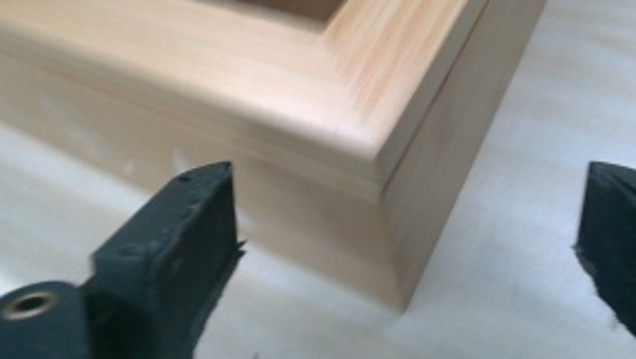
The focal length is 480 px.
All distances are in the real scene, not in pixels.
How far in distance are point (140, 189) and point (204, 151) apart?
0.087 m

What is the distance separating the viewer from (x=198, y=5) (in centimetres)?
10.9

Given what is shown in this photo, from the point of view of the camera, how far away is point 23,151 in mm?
224

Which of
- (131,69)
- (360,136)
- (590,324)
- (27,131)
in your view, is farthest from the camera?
(27,131)

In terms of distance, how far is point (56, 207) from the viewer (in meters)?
0.203

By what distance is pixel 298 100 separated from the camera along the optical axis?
8.9cm

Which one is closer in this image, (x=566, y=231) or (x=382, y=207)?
(x=382, y=207)

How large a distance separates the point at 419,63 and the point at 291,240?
0.245ft

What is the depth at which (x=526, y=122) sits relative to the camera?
0.180 metres

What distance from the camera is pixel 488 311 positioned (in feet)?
0.480

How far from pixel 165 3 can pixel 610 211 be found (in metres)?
0.102

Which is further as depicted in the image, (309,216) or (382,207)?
(309,216)

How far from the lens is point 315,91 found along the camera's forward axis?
0.291ft

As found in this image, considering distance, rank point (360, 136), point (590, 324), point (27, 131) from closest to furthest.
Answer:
point (360, 136) → point (590, 324) → point (27, 131)

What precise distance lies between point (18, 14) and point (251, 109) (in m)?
0.074

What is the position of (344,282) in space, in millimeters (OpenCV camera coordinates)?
(9, 33, 155)

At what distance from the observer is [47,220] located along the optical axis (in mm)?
200

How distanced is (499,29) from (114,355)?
126mm

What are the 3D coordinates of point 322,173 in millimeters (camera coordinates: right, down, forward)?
(1, -1, 95)

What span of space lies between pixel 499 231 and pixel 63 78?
0.455ft

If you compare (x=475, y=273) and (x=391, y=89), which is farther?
(x=475, y=273)

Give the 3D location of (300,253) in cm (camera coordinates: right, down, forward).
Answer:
(-0.5, 2.3, 15.3)

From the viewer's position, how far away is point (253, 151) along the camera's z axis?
10.4cm
